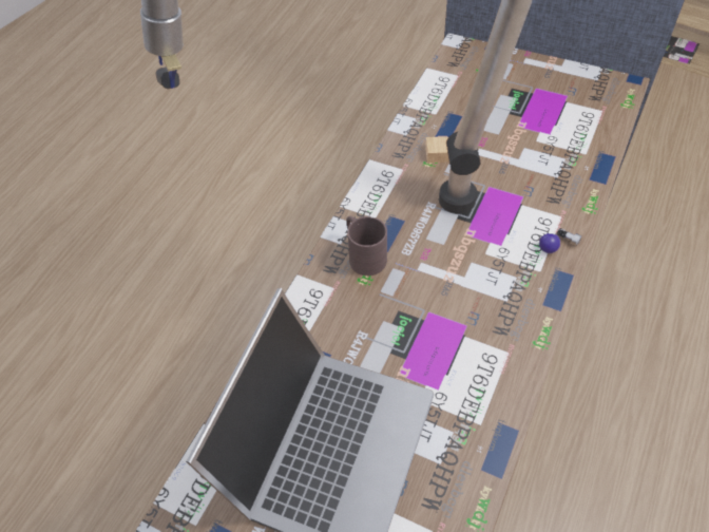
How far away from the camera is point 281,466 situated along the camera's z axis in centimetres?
111.7

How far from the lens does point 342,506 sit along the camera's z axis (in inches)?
42.42

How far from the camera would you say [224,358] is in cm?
208.1

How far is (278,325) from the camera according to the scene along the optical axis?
3.631 ft

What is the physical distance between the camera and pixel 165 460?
1893mm

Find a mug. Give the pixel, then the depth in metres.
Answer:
(367,235), 1.367 metres

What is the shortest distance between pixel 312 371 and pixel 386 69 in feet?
6.400

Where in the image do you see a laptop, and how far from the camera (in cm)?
[309,434], 114.8 cm

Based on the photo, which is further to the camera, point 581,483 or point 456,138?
point 581,483

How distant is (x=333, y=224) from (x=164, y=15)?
545 mm

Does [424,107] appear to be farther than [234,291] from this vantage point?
No

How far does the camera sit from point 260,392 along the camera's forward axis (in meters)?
1.074

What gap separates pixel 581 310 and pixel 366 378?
1.149 metres

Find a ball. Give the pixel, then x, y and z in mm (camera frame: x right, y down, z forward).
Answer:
[549,243], at (370, -43, 1343)

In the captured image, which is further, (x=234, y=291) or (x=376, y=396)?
(x=234, y=291)

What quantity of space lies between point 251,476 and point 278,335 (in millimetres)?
221

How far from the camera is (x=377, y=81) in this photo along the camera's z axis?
2827 mm

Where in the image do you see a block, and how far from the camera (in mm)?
(437,150), 1511 mm

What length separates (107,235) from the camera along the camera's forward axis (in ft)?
7.831

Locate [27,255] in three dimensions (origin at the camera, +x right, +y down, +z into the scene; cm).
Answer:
(-112.5, -3.4, 234.5)

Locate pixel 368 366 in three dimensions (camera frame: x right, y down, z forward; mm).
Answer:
(25, 179, 1235)
